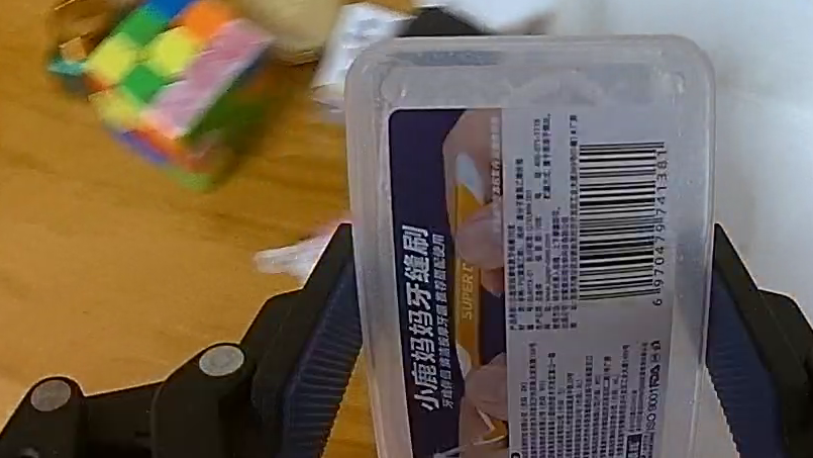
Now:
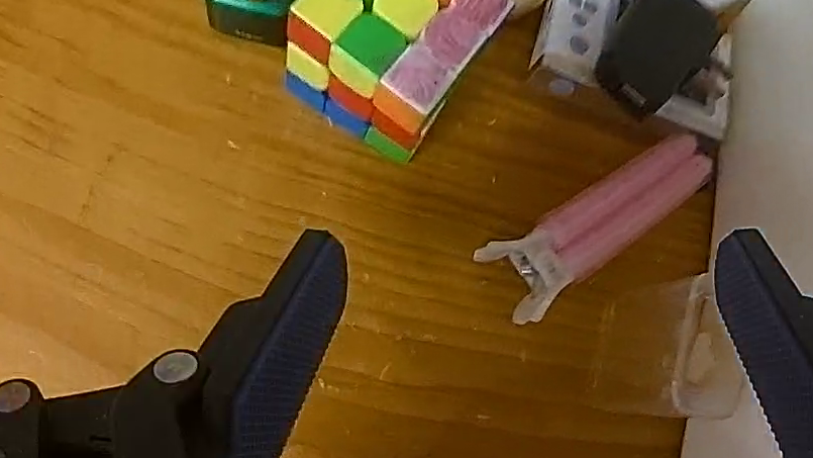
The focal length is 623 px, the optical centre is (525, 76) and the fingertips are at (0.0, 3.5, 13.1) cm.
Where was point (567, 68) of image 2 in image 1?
[337, 97]
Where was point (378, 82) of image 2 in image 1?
[146, 117]
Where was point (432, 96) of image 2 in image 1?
[183, 123]
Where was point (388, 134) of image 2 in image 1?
[178, 165]
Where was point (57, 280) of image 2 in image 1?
out of view
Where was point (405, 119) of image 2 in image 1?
[174, 147]
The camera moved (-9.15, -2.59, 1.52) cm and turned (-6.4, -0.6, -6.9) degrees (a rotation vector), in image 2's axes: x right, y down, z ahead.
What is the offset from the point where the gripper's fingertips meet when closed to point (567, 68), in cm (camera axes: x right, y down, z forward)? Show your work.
Match in image 1: (337, 97)
Lens distortion: small
Corrected for the turn = (337, 97) rotated by (6.4, 0.6, 6.9) degrees = (346, 5)
Shift in x = 346 - 567 = -221 px
Pixels from centre = 346 - 525 = -179 px
Depth = (focal length · move right - pixels from centre · move ahead) / shift = (623 · (-9.15) - (-179) · 1.52) / (-221) = (-5700.45 - (-272.08)) / (-221) = -5428.37 / (-221) = 24.6 cm
Right of the camera = (x - centre x) · depth / focal length = (567 - 525) · 24.6 / 623 = 1.7 cm
Down from the camera = (y - centre y) · depth / focal length = (68 - 76) · 24.6 / 623 = -0.3 cm
From the fingertips = (right, down, depth) - fingertips = (1.7, -0.3, 24.6) - (0.0, 3.5, 13.1) = (1.7, -3.8, 11.5) cm
Between the fingers? no
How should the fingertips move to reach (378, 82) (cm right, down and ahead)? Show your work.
Match in image 1: (146, 117)
Lens distortion: too large to triangulate
Estimated depth ≈ 18.2 cm
Right of the camera = (x - centre x) · depth / focal length = (378 - 525) · 18.2 / 623 = -4.3 cm
Down from the camera = (y - centre y) · depth / focal length = (82 - 76) · 18.2 / 623 = 0.2 cm
From the fingertips = (right, down, depth) - fingertips = (-4.3, 0.2, 18.2) - (0.0, 3.5, 13.1) = (-4.3, -3.3, 5.1) cm
Between the fingers? no
